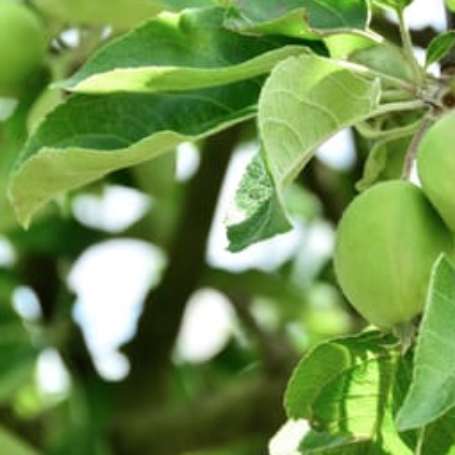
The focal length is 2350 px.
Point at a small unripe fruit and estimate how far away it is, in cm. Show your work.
Pixel: (389, 252)
Edge pixels: (377, 325), (400, 181)
Apparent span = sqrt((400 - 377)^2 + (325 - 181)^2) = 146 px
Physical span ≈ 3.3 cm
Depth = focal length * physical span / apparent span = 2350 * 3.3 / 146 = 53.1 cm
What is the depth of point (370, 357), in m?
0.569
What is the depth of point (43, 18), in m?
0.723
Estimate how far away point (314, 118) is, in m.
0.541
